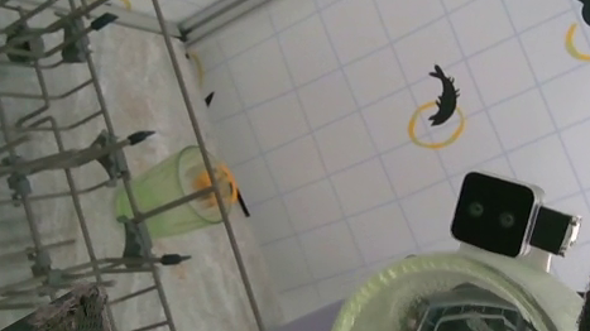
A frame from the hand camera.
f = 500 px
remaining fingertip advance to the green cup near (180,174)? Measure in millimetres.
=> Approximately 329 millimetres.
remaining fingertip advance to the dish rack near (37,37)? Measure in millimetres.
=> Approximately 348 millimetres.
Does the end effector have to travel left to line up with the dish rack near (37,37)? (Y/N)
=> Y
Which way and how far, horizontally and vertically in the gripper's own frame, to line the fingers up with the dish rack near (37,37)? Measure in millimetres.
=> It's 263 millimetres to the left and 44 millimetres down.
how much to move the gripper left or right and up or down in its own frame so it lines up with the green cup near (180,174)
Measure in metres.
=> In the end effector's frame, pointing the fingers straight at the green cup near (180,174) calls for a shift of 0.151 metres to the left and 0.171 metres down.
